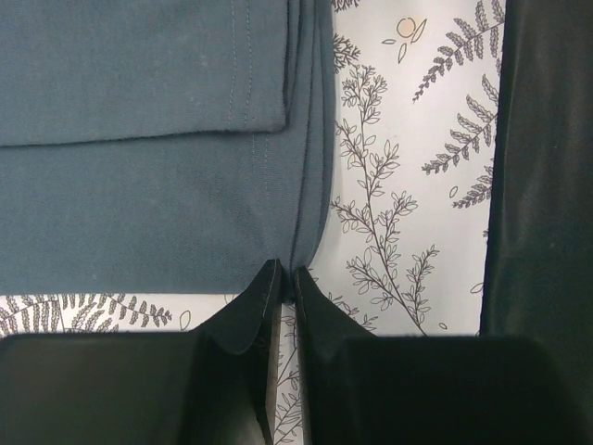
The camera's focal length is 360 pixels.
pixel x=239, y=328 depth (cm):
8.1
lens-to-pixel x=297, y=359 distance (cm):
16.0
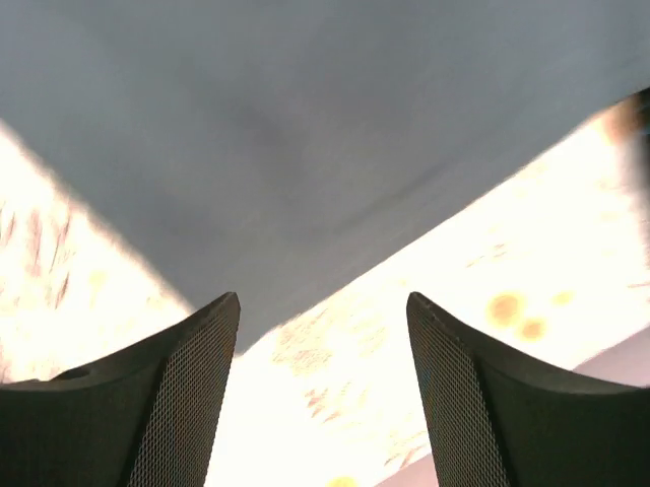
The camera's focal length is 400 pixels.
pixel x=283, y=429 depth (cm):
35.8
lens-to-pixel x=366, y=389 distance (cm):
35.8
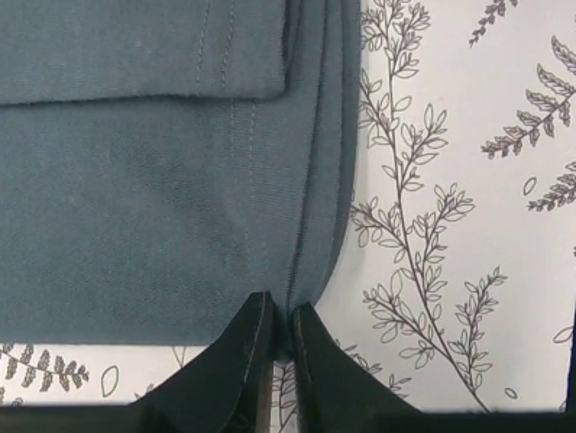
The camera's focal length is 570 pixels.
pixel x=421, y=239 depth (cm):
15.4
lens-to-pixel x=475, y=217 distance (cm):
15.4
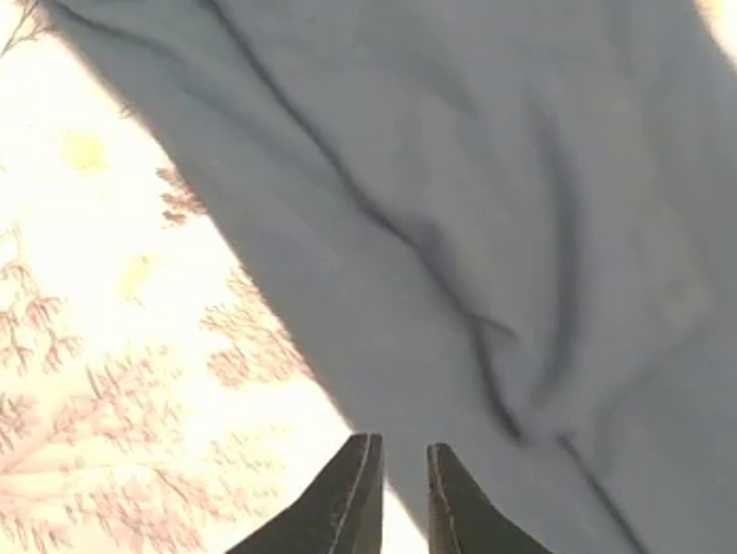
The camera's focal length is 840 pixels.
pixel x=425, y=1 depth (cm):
30.9
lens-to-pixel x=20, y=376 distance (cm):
27.1
